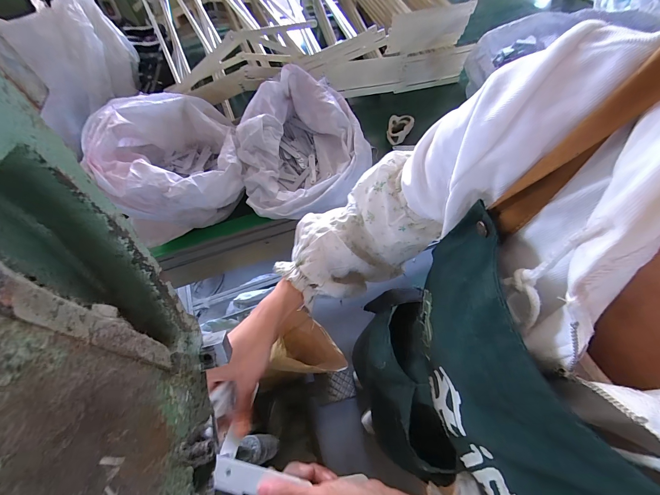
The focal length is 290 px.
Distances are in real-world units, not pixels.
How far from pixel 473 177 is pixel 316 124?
2.088ft

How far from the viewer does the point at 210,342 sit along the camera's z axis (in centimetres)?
22.8

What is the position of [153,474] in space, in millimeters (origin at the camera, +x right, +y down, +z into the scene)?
(-77, 99, 128)

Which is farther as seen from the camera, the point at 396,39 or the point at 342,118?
the point at 396,39

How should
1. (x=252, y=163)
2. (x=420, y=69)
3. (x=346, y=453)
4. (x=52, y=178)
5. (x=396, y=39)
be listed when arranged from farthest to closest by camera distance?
(x=346, y=453), (x=420, y=69), (x=396, y=39), (x=252, y=163), (x=52, y=178)

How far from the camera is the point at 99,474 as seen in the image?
0.101 metres

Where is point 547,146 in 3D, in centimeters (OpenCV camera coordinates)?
(13.0, -6.0, 17.6)

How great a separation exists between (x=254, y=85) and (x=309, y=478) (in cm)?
91.8

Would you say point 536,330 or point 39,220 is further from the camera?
point 536,330

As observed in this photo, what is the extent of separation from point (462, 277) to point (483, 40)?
810 mm

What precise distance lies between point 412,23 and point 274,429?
136.1cm

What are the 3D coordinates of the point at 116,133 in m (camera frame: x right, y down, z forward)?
(-0.442, -0.235, 0.609)

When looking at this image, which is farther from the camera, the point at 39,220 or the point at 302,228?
the point at 302,228

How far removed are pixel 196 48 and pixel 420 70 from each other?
912 mm

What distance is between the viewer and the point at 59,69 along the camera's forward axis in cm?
76.8

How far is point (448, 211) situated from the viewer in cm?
25.1

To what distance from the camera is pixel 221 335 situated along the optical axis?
0.762 feet

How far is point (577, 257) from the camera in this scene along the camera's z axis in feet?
0.496

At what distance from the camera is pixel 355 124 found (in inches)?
28.10

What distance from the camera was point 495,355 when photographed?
7.33 inches

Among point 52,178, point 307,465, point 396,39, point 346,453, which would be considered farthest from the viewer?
point 346,453

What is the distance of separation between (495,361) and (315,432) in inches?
45.11

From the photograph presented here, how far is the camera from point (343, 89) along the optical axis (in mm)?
912
